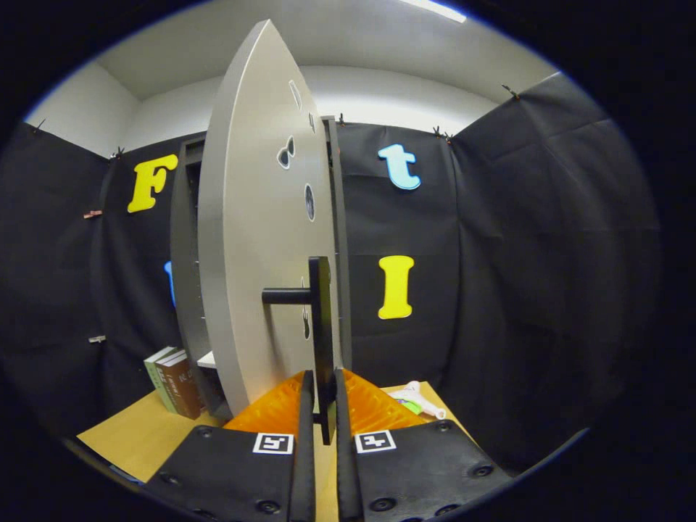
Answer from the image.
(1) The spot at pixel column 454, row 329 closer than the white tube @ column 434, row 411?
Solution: No
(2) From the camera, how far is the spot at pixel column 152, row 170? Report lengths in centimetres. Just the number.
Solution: 78.6
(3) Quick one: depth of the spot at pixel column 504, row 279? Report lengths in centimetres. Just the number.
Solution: 92.0
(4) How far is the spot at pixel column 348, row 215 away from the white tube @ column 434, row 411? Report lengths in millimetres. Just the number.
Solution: 945
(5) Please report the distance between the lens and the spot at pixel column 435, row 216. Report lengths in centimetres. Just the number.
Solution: 116.7
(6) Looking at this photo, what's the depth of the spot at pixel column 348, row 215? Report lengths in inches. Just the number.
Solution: 42.4
